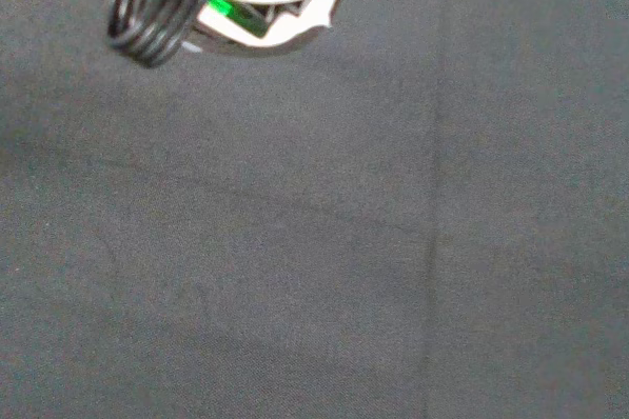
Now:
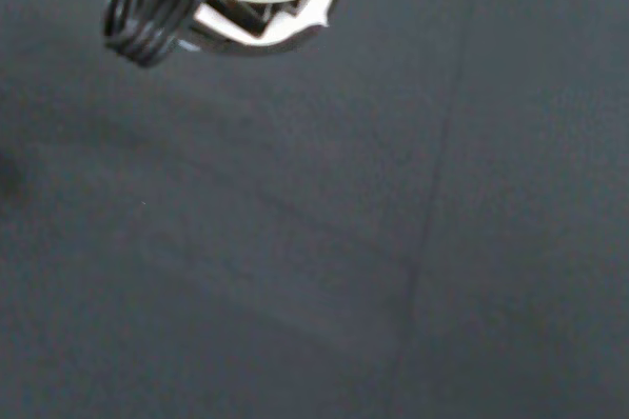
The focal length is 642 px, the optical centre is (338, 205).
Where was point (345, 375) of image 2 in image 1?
[357, 393]
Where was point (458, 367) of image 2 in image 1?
[516, 353]
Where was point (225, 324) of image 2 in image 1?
[179, 358]
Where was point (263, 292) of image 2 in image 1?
[227, 305]
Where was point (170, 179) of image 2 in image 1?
[80, 187]
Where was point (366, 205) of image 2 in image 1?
[351, 170]
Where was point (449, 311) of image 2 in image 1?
[488, 281]
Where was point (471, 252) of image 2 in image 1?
[504, 201]
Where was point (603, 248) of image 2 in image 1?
out of view
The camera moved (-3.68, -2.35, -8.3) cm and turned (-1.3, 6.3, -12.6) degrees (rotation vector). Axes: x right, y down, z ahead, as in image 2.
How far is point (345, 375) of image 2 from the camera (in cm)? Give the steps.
Same point in image 1: (357, 393)
Lens distortion: small
Without the rotation = (357, 393) rotated by (1.3, -6.3, 12.6) degrees = (247, 370)
Parallax in x = 247 - 345 = -98 px
Pixels from centre = 247 - 338 = -91 px
Depth = (focal length * move right - pixels from centre * move ahead) / parallax = (642 * (-3.68) - (-91) * (-8.3)) / (-98) = (-2362.56 - 755.3) / (-98) = -3117.86 / (-98) = 31.8 cm
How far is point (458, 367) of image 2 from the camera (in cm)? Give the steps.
Same point in image 1: (516, 353)
Lens distortion: small
Without the rotation = (516, 353) rotated by (1.3, -6.3, 12.6) degrees = (408, 362)
Parallax in x = 408 - 458 = -50 px
Pixels from centre = 408 - 338 = 70 px
Depth = (focal length * move right - pixels from centre * move ahead) / parallax = (642 * (-3.68) - 70 * (-8.3)) / (-50) = (-2362.56 - (-581)) / (-50) = -1781.56 / (-50) = 35.6 cm
